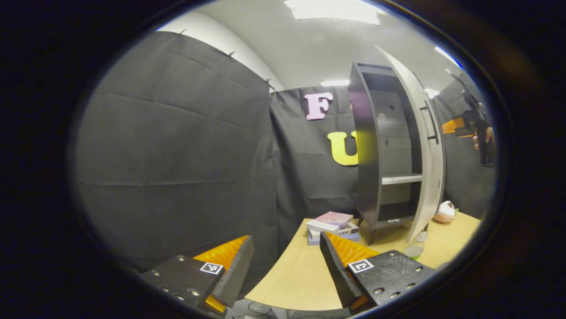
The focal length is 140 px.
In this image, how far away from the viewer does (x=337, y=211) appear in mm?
1025

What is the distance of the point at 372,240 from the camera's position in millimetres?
461

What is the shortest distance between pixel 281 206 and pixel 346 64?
2953mm

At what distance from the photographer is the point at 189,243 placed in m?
0.429

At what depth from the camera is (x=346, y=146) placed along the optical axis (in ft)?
3.677

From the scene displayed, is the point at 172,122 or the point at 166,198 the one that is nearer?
the point at 166,198

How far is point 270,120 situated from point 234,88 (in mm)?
538

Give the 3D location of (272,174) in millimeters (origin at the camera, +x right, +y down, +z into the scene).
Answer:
(-101, 143, 1198)

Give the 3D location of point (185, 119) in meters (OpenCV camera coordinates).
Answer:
(-0.468, -0.219, 0.525)

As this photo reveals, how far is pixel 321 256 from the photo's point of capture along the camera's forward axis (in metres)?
0.449

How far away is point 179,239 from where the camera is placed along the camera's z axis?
39.0cm

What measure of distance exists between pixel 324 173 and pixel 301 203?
1.148 feet

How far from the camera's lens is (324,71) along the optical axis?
2.282 m

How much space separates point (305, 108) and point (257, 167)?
0.808 m

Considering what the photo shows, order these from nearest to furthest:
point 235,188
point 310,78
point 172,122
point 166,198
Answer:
1. point 166,198
2. point 172,122
3. point 235,188
4. point 310,78

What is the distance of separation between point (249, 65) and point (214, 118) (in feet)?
5.369

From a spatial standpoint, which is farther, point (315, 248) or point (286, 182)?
point (286, 182)

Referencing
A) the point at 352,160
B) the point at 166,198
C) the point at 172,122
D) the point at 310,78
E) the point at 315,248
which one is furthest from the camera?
the point at 310,78

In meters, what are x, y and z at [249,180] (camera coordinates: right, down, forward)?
(-0.238, 0.160, 0.922)

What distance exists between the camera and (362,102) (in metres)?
0.564

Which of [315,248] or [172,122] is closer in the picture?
[172,122]

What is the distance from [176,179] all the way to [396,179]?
0.914 meters

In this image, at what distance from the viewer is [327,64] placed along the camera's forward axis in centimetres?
206.3
